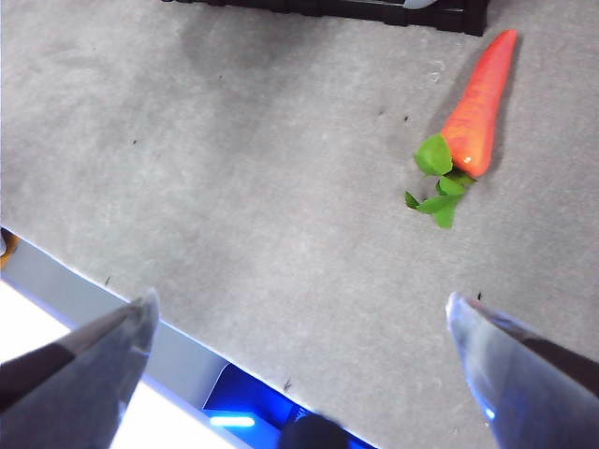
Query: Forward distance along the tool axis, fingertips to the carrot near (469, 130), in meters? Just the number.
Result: 0.206
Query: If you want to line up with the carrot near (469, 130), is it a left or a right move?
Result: right
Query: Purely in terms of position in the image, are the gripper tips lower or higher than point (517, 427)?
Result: higher
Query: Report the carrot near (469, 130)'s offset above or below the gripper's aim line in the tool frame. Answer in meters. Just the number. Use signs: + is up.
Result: 0.022
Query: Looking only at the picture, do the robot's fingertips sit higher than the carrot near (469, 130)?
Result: no
